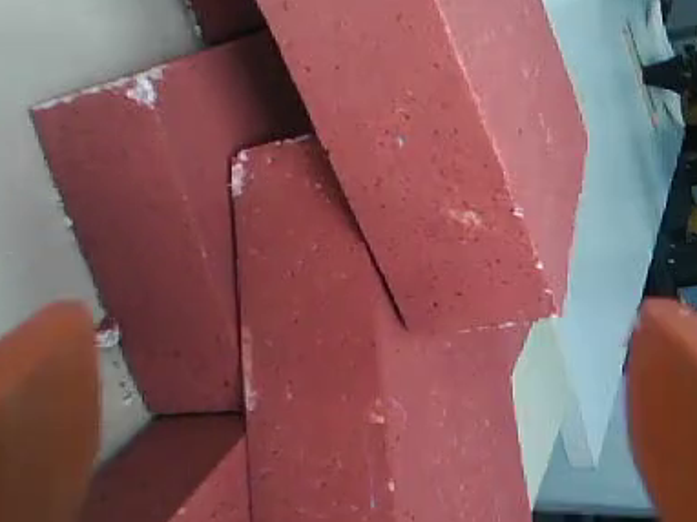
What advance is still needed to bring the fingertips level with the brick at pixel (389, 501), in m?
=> 0.100 meters
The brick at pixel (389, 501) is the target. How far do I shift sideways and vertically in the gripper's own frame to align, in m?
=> right: 0.009 meters; down: 0.114 meters
